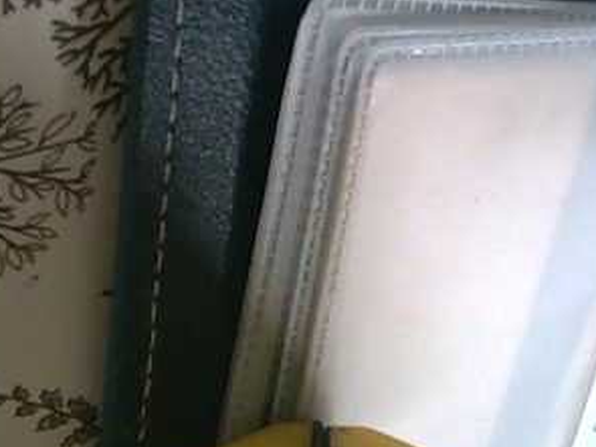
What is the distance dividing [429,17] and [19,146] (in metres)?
0.04

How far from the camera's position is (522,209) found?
9.4cm

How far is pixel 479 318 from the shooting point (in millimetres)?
99

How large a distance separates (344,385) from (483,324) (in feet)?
0.07

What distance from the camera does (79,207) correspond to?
75 mm

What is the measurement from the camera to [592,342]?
11.8cm

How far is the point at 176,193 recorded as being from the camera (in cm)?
7.5

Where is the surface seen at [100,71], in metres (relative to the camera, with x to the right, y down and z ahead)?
(-0.018, -0.014, 0.071)

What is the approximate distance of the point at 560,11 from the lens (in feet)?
0.29

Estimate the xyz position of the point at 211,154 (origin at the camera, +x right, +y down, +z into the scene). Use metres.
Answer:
(-0.008, -0.007, 0.075)

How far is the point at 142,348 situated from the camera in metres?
0.08

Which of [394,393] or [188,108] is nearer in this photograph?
[188,108]

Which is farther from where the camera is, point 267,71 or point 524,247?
point 524,247

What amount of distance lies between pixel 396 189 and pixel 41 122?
0.04m

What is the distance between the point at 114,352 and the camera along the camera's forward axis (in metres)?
0.08

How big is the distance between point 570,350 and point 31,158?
81mm

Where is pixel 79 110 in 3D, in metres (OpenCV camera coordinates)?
(-0.020, -0.010, 0.071)

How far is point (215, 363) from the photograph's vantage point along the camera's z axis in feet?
0.28

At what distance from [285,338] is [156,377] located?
0.046ft

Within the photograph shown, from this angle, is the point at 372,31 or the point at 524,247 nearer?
the point at 372,31
